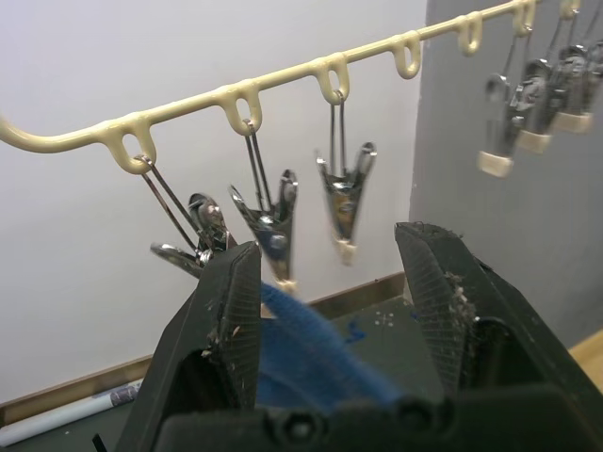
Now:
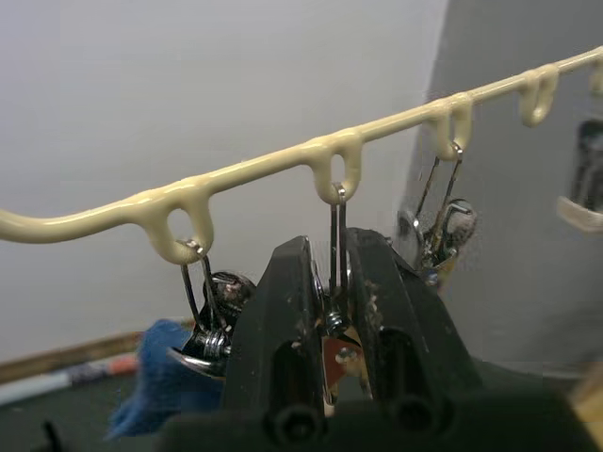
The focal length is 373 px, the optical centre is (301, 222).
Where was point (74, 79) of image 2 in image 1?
[92, 119]
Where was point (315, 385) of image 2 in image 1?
on the gripper
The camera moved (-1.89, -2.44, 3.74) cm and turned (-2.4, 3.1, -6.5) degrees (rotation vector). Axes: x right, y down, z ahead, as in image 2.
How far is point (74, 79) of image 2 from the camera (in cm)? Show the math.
Same point in image 1: (92, 119)
Lens distortion: small
With the camera's turn undone = (92, 119) rotated by (2.4, -3.1, 6.5) degrees = (76, 73)
Parallax in y = 73 - 79 = -6 px, too small to triangulate
Estimated depth ≈ 57.7 cm
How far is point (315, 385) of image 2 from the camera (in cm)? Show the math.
Same point in image 1: it moves with the camera, so can't triangulate
Estimated depth ≈ 6.5 cm
